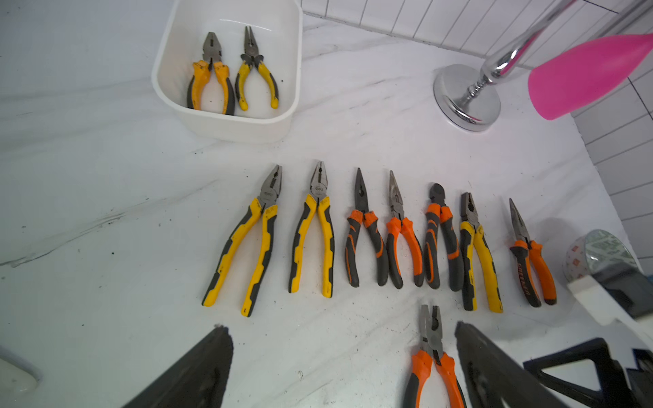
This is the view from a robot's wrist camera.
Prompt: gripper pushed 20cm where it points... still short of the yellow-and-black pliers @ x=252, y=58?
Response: Yes.

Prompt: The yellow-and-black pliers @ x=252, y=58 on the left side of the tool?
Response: Yes.

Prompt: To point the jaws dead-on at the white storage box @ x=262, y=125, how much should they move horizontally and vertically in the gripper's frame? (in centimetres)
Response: Move 9cm to the left and 4cm up.

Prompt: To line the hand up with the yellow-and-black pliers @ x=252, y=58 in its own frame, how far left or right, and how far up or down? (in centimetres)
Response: Shift 13cm to the left and 12cm up.

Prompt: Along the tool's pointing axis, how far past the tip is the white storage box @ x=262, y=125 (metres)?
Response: The white storage box @ x=262, y=125: 0.22m.

